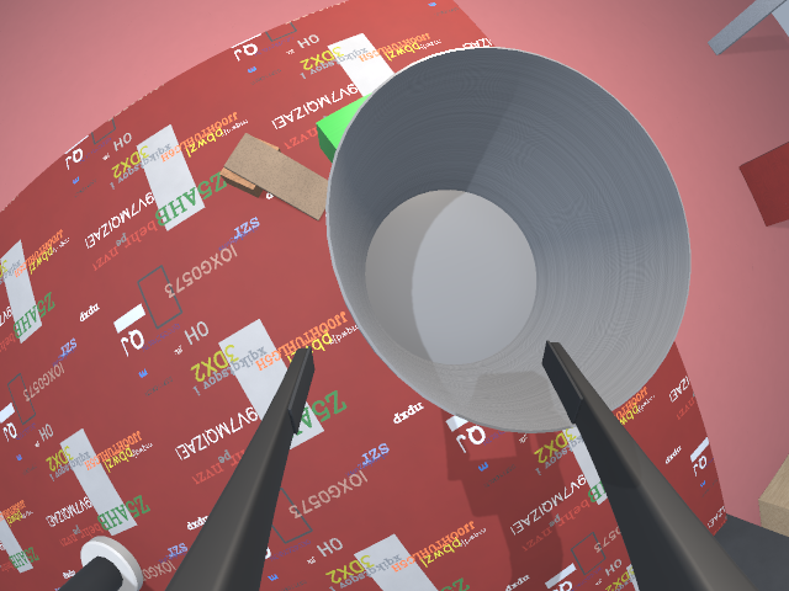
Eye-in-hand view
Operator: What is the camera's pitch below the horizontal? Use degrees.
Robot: Approximately 81 degrees.
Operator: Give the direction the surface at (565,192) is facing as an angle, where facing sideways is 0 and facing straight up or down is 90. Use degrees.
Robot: Approximately 8 degrees.
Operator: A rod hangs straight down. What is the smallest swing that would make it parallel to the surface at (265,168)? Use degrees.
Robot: Approximately 71 degrees.
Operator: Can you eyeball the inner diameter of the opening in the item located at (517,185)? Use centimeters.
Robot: Approximately 23.5 cm.
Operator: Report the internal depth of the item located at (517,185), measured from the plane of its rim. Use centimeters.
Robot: Approximately 20.4 cm.
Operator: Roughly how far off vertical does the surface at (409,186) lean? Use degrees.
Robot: Approximately 14 degrees.
